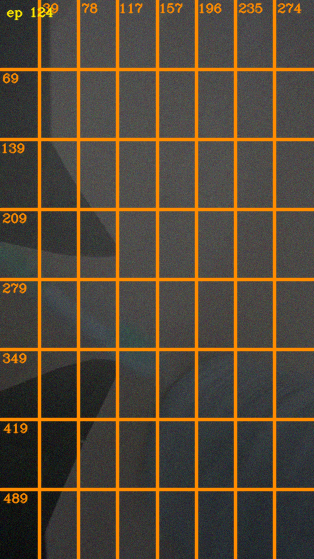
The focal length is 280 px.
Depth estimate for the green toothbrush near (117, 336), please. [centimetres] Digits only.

14.9

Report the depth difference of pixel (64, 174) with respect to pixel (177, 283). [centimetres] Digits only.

-10.2

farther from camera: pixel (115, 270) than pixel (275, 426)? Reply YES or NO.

YES

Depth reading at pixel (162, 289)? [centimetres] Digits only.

16.2

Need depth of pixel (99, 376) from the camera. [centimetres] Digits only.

9.0

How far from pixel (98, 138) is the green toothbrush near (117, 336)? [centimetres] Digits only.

11.2

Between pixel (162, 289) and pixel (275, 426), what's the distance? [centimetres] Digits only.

9.3

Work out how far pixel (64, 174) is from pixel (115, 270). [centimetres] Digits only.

9.1

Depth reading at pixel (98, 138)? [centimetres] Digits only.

16.0

